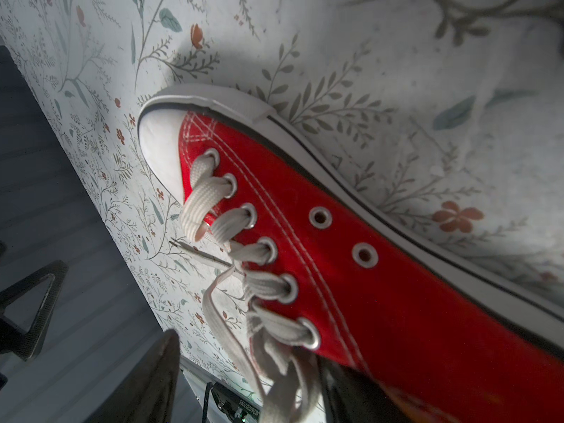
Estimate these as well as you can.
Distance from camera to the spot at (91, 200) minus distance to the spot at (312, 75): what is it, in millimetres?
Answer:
Depth difference is 333 millimetres.
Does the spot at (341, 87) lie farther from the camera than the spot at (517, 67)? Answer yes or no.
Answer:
yes
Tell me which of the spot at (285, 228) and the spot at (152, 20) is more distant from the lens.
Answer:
I'd go with the spot at (152, 20).
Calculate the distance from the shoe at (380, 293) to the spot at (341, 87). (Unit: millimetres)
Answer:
Estimated: 80 millimetres.
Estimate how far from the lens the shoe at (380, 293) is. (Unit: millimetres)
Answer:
The depth is 80 millimetres.
